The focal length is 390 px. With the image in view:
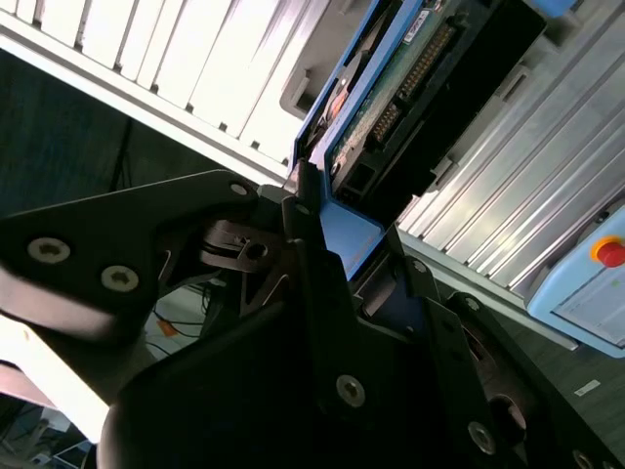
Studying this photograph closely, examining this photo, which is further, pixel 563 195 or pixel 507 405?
pixel 563 195

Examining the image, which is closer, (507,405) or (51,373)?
(51,373)

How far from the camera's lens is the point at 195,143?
43.5 cm

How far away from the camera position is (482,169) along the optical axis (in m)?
0.45

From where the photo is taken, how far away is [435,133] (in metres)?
0.13

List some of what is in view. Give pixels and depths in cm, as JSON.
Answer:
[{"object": "disk", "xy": [409, 83], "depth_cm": 12.3}]

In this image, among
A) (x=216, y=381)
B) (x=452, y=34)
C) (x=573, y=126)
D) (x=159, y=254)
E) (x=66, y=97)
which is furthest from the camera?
(x=66, y=97)

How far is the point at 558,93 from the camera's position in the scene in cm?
40.3

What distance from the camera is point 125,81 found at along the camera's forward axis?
0.40m

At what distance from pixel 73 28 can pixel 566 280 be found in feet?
2.04

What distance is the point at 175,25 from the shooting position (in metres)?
0.38

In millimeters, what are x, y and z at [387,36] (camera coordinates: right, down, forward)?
(30, -77, 152)

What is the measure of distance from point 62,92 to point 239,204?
1390 mm

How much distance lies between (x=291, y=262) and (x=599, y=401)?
256.5cm

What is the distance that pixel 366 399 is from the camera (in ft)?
0.23

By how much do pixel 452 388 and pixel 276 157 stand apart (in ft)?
1.28

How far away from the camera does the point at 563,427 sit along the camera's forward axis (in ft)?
0.30

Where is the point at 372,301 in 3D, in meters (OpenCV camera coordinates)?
(0.021, 0.024, 0.133)
